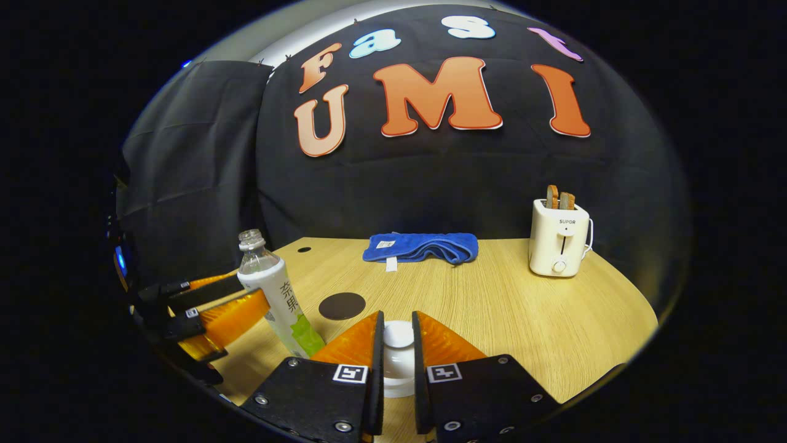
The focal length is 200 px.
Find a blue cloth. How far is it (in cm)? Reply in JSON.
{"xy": [421, 247], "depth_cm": 48.0}
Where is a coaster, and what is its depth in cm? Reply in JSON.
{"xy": [342, 305], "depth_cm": 32.4}
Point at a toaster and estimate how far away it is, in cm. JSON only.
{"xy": [559, 244], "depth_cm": 25.8}
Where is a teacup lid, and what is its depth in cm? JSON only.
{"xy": [398, 360], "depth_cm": 9.1}
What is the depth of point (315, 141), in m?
0.618
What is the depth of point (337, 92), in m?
0.523
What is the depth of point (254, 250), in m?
0.159
